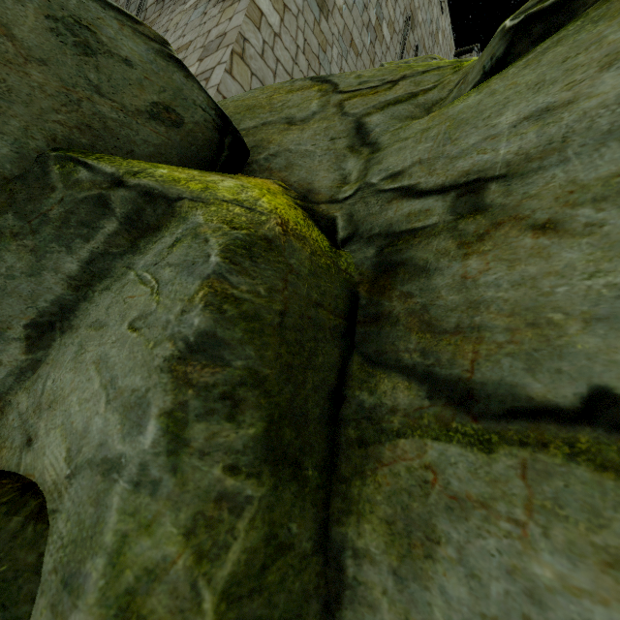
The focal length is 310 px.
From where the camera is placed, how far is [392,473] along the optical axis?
718 mm

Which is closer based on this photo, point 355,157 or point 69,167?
point 69,167

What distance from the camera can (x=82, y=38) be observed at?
1230 millimetres

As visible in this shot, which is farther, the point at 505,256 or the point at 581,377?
the point at 505,256

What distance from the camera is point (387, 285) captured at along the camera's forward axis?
1143 millimetres

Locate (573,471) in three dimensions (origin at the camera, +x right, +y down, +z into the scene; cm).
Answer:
(43, 26, 51)

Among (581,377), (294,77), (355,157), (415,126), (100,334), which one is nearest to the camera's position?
(581,377)

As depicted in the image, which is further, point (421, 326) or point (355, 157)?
point (355, 157)

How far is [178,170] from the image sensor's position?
4.26ft

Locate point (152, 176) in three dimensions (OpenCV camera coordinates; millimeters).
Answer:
(-580, -491, 1143)

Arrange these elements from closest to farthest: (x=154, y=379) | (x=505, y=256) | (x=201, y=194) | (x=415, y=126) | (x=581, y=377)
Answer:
(x=581, y=377), (x=154, y=379), (x=505, y=256), (x=201, y=194), (x=415, y=126)

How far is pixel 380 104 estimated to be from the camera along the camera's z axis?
5.49 feet

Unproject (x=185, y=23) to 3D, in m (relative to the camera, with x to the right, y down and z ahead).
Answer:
(-2.17, -5.00, 5.41)

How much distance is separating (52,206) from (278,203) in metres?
0.82

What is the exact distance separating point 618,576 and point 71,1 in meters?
2.21

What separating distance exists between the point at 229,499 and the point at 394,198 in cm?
114

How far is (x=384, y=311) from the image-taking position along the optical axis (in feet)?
3.57

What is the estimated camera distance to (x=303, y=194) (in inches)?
61.6

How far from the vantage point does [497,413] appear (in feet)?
2.10

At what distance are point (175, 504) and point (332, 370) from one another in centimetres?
52

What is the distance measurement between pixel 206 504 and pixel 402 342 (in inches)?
25.9

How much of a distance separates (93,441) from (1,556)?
237mm

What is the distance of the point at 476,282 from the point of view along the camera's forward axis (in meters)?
0.87
